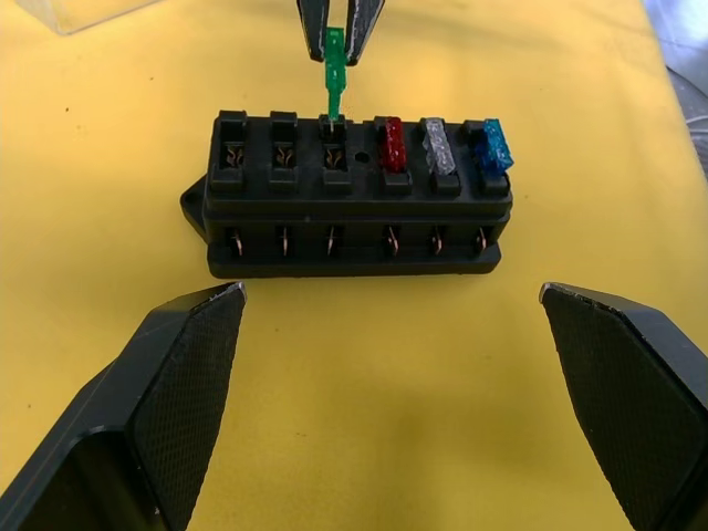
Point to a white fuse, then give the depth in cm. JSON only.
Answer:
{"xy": [438, 145], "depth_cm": 13.4}

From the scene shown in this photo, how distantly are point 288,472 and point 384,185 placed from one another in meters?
0.08

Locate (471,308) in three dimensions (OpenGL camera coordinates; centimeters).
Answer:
(3.9, -1.5, -14.3)

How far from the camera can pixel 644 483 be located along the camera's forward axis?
6.7cm

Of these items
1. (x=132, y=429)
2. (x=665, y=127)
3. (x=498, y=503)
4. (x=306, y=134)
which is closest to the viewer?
(x=132, y=429)

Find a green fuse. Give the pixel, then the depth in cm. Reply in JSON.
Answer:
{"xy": [335, 79], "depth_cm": 12.5}

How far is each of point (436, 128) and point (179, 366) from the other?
4.23 inches

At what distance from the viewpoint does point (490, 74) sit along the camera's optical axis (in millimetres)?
215

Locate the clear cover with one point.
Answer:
(83, 10)

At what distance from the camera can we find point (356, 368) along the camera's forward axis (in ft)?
0.41

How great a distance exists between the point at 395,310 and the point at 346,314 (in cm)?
1.6

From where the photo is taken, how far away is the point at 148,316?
0.07m

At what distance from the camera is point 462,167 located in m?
0.14

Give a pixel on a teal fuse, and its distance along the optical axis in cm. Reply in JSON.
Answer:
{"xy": [493, 145], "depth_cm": 13.4}

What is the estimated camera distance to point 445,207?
0.13 metres

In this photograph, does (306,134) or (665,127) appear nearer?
(306,134)

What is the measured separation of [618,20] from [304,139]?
248 mm

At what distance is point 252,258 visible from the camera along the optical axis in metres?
0.13

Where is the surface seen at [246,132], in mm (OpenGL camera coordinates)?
(-33, 40, -133)

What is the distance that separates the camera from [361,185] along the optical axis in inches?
5.06

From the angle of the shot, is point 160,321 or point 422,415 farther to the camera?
point 422,415

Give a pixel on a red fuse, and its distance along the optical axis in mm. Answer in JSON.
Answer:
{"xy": [393, 143], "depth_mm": 131}
